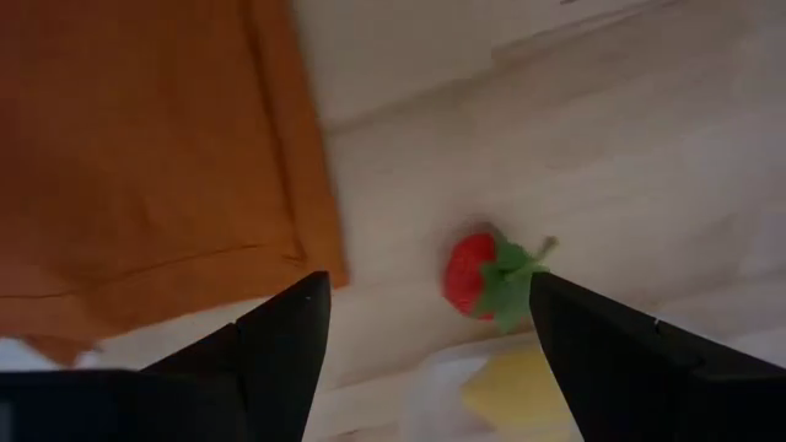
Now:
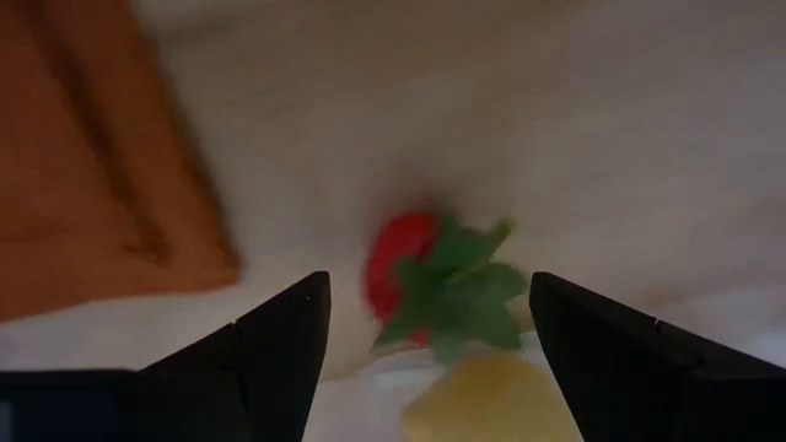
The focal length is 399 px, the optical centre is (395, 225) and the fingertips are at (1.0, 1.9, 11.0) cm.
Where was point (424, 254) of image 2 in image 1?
[487, 259]
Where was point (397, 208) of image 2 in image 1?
[466, 231]
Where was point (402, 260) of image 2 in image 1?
[472, 263]
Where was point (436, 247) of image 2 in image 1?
[496, 254]
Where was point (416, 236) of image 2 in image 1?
[482, 250]
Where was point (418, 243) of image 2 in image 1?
[483, 254]
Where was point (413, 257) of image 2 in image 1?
[480, 261]
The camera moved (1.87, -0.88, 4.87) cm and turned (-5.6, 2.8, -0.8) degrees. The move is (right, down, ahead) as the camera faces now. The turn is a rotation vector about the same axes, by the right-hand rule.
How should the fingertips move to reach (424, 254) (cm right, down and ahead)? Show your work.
Same point in image 1: (487, 259)
Lens distortion: small
Without the rotation = (487, 259) rotated by (5.6, -2.8, 0.8) degrees = (466, 221)
Disparity in x = 466 - 424 = 42 px
Pixels from centre = 466 - 395 = 71 px
Depth = (focal length * move right - pixels from centre * move ahead) / disparity = (399 * 1.87 - 71 * 4.87) / 42 = (746.13 - 345.77) / 42 = 400.36 / 42 = 9.5 cm
Right of the camera = (x - centre x) * depth / focal length = (424 - 395) * 9.5 / 399 = 0.7 cm
Down from the camera = (y - centre y) * depth / focal length = (254 - 225) * 9.5 / 399 = 0.7 cm
Offset = (right, down, depth) - fingertips = (0.7, 0.7, 9.5) - (1.0, 1.9, 11.0) = (-0.3, -1.2, -1.5) cm
Is that point where the fingertips would close? maybe
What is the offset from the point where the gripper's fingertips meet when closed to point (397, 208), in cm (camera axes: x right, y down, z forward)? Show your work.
Same point in image 1: (466, 231)
Lens distortion: small
Without the rotation = (466, 231) rotated by (5.6, -2.8, 0.8) degrees = (446, 193)
Disparity in x = 446 - 397 = 49 px
Pixels from centre = 446 - 395 = 51 px
Depth = (focal length * move right - pixels from centre * move ahead) / disparity = (399 * 1.87 - 51 * 4.87) / 49 = (746.13 - 248.37) / 49 = 497.76 / 49 = 10.2 cm
Right of the camera = (x - centre x) * depth / focal length = (397 - 395) * 10.2 / 399 = 0.1 cm
Down from the camera = (y - centre y) * depth / focal length = (208 - 225) * 10.2 / 399 = -0.4 cm
Offset = (right, down, depth) - fingertips = (0.1, -0.4, 10.2) - (1.0, 1.9, 11.0) = (-0.9, -2.3, -0.8) cm
Is that point where the fingertips would close? no
